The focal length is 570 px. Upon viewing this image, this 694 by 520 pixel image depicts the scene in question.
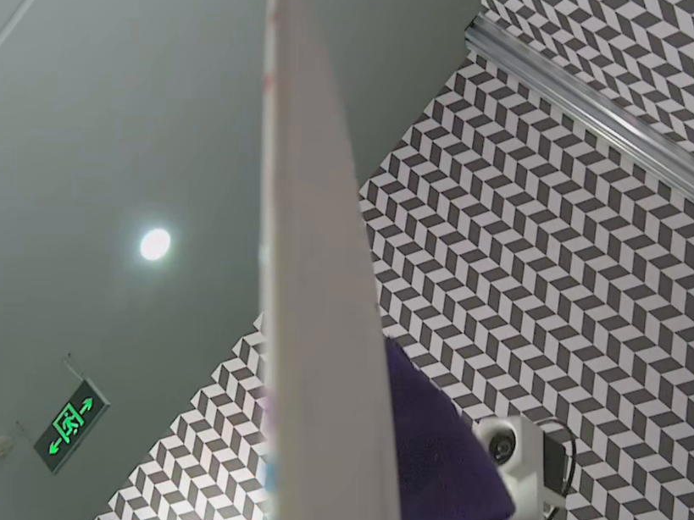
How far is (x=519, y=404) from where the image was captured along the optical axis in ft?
2.373

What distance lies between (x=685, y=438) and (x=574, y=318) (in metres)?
0.180

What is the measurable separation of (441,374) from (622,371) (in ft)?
0.721

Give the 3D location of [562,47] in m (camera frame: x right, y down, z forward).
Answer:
(0.276, -0.249, 0.773)

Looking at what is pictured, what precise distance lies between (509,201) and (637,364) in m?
0.256

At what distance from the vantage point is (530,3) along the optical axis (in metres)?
0.755

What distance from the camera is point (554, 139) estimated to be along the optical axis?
31.91 inches

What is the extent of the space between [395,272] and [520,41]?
1.123ft

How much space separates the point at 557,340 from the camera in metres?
0.737

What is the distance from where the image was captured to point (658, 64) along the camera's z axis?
669 millimetres

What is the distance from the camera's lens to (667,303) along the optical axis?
0.718m

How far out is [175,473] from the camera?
812mm

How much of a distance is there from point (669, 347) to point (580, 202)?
204mm

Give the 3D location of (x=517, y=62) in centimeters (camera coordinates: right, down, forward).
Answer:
(23.5, -24.9, 82.8)

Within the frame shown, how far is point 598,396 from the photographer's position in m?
0.705

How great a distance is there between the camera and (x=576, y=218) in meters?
0.775

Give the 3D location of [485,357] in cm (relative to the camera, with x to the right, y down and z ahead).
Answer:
(18.4, 12.5, 75.2)
